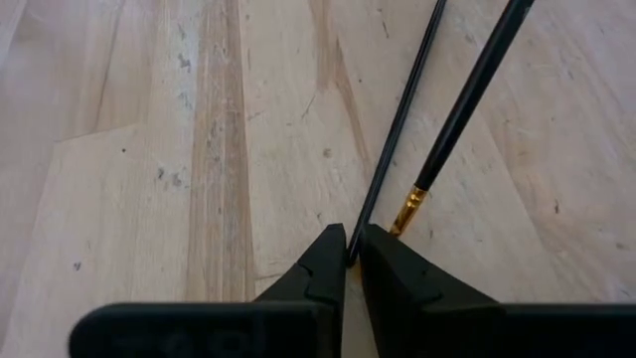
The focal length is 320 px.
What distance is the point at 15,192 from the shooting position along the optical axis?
97 millimetres

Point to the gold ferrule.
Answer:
[406, 211]

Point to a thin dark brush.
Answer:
(398, 125)

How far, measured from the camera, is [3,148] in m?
0.101
